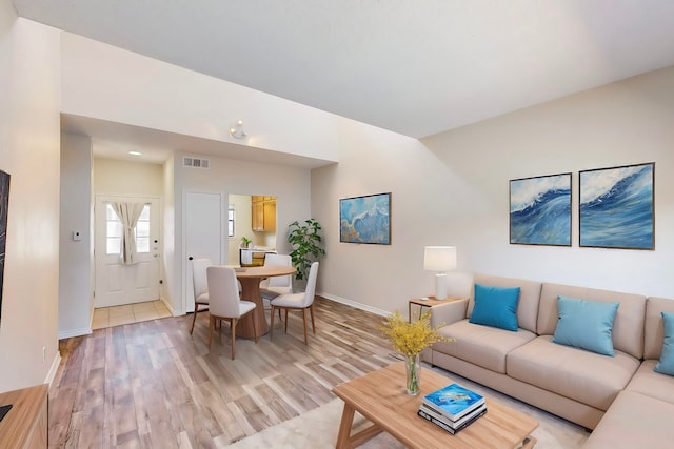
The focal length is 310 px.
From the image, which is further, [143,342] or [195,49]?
[143,342]

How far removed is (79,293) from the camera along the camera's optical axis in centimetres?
398

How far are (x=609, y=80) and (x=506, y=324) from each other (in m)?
2.31

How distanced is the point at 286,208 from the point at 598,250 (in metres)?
4.79

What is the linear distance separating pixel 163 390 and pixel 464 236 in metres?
3.49

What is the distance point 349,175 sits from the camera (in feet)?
18.1

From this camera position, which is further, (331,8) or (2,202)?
(331,8)

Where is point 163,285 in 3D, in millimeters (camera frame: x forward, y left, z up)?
(5672, 3199, -1128)

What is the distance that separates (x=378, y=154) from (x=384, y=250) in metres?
1.56

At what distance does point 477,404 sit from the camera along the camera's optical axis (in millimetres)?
1634

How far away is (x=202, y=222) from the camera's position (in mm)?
5094

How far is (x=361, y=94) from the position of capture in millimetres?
2832

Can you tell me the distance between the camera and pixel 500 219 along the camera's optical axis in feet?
11.2

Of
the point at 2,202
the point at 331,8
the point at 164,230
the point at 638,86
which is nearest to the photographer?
the point at 2,202

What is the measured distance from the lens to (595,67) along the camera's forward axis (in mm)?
2400

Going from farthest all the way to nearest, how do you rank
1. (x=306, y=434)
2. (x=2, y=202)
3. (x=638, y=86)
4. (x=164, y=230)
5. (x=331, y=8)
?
(x=164, y=230) > (x=638, y=86) > (x=306, y=434) > (x=331, y=8) > (x=2, y=202)

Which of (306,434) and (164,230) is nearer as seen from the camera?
(306,434)

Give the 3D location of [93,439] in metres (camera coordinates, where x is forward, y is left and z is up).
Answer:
(2.05, 1.63, -1.44)

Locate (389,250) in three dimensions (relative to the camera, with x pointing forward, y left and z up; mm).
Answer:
(4754, -807, -408)

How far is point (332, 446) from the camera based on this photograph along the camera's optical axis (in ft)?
6.46

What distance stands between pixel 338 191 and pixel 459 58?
3.65 m

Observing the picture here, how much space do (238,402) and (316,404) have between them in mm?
634

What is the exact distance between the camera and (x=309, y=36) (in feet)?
6.56
